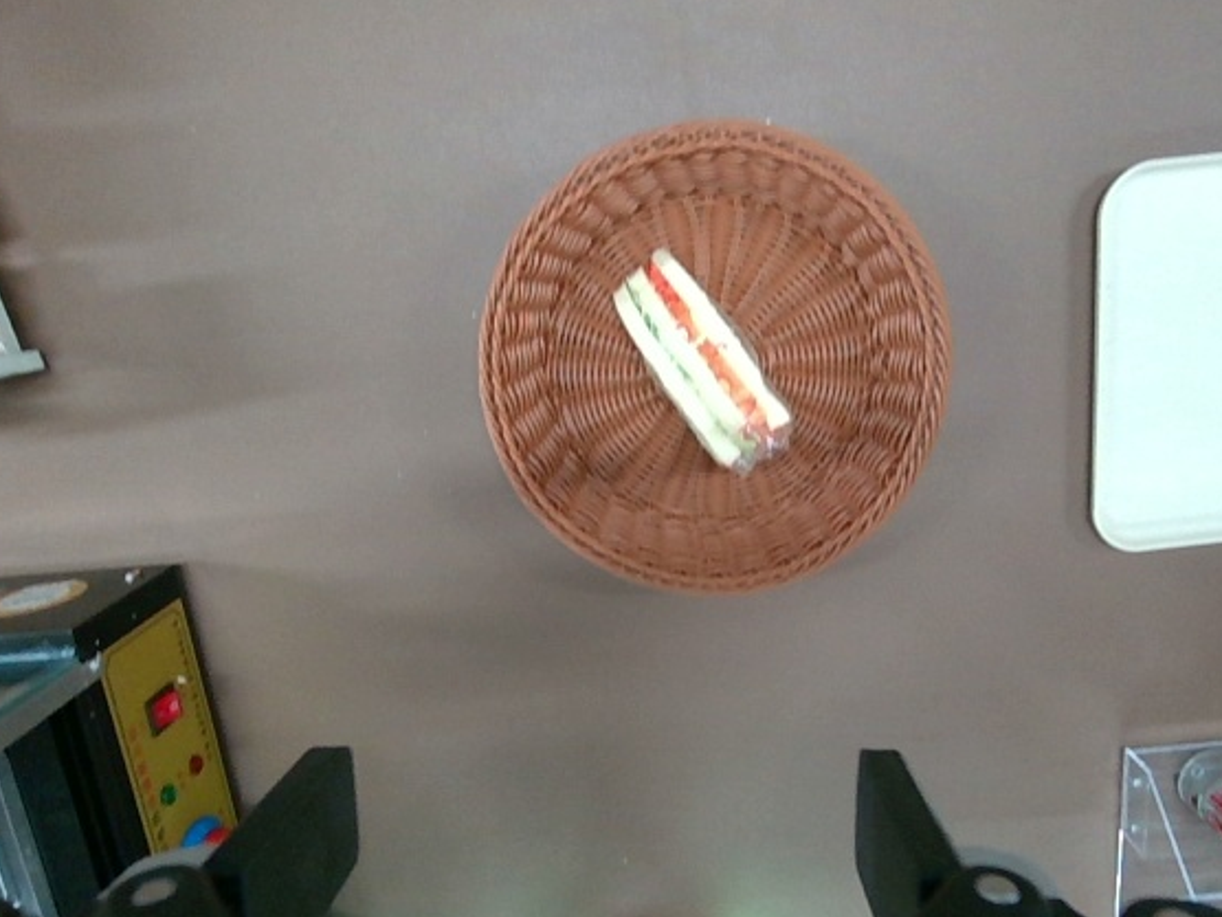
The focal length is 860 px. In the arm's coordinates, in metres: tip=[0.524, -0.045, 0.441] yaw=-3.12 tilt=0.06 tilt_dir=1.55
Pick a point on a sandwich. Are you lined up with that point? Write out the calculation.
Sandwich: at (704, 361)
Spot straight below the gripper: (655, 426)
Offset right in the picture: about 0.030 m
Offset up in the picture: about 0.050 m
Picture right, in the arm's axes = (cos(yaw), sin(yaw)) = (cos(-3.12), sin(-3.12)) = (-1.000, -0.022)
Picture up, in the arm's axes = (-sin(yaw), cos(yaw)) = (0.022, -1.000)
Move = offset right * picture right + offset up * picture up = 0.030 * (-1.000, -0.022) + 0.050 * (0.022, -1.000) = (-0.029, -0.051) m
Target = tip + move = (0.524, -0.045) + (-0.029, -0.051) = (0.495, -0.096) m
Distance to move = sqrt((-0.029)^2 + (-0.051)^2) = 0.059 m
Lined up (within 0.02 m)? 0.059 >= 0.02, so no
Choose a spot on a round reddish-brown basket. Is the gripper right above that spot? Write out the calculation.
Round reddish-brown basket: at (561, 434)
Spot straight below the gripper: (655, 426)
Offset right in the picture: about -0.064 m
Offset up in the picture: about -0.004 m
Picture right, in the arm's axes = (cos(yaw), sin(yaw)) = (cos(-3.12), sin(-3.12)) = (-1.000, -0.022)
Picture up, in the arm's axes = (-sin(yaw), cos(yaw)) = (0.022, -1.000)
Move = offset right * picture right + offset up * picture up = -0.064 * (-1.000, -0.022) + (-0.004) * (0.022, -1.000) = (0.064, 0.005) m
Target = tip + move = (0.524, -0.045) + (0.064, 0.005) = (0.588, -0.040) m
Distance to move = sqrt(0.064^2 + 0.005^2) = 0.064 m
Lined up (within 0.02 m)? 0.064 >= 0.02, so no
